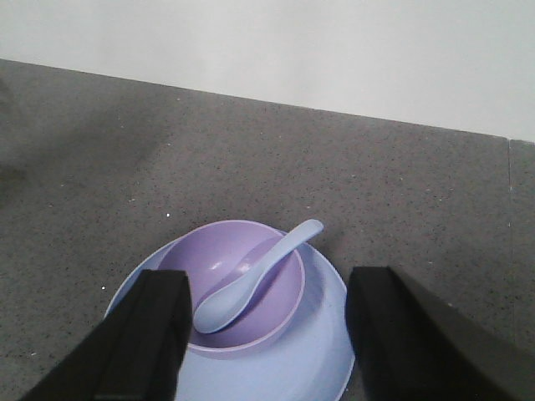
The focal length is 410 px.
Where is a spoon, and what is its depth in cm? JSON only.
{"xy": [255, 276], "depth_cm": 38.4}
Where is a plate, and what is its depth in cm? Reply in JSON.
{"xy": [309, 352], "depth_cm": 36.4}
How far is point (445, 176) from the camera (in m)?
0.531
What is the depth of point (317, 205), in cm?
50.5
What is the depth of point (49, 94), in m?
0.748
